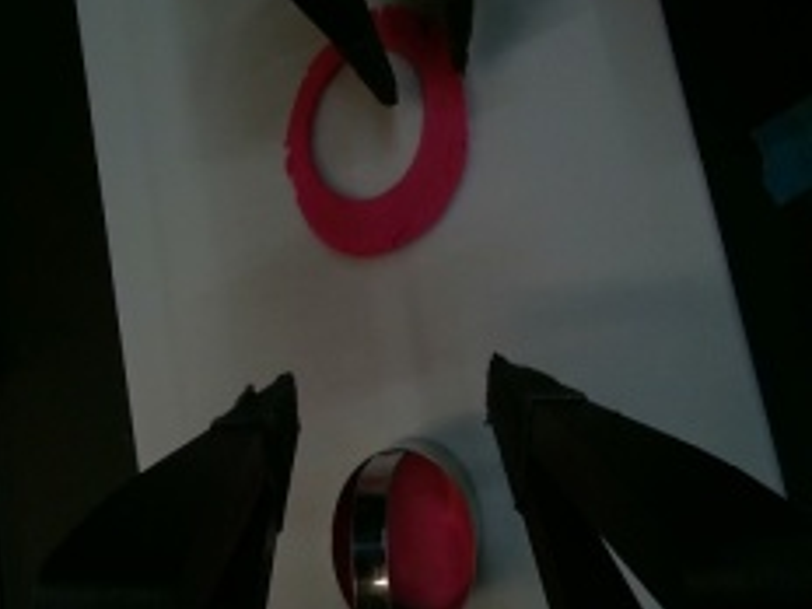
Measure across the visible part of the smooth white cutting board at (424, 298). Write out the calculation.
Actual span ≈ 25.6 cm
Edge pixels: (125, 342), (721, 255)
Span in pixels = √((721 − 125)² + (342 − 255)²) = 602 px
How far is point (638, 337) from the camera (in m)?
0.196
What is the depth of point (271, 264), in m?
0.246
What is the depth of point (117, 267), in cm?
27.5
